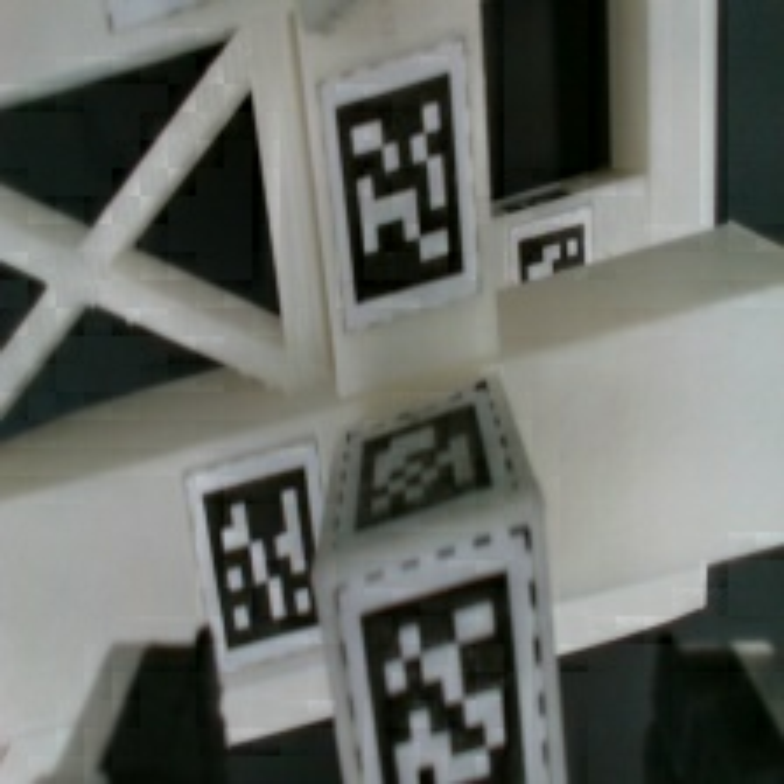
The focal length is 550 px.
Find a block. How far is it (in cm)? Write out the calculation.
Pixel: (432, 568)
Edges: (320, 600), (543, 578)
Size in the image = √((543 − 320)² + (600 − 578)²) = 224 px
Real size ≈ 3.1 cm
Depth = focal length × real size / size in the image = 550 × 3.1 / 224 = 7.6 cm
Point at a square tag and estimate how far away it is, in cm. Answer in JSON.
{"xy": [257, 519], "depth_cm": 11.1}
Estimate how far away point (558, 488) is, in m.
0.11
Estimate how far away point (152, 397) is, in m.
0.13
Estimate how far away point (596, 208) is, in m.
0.18
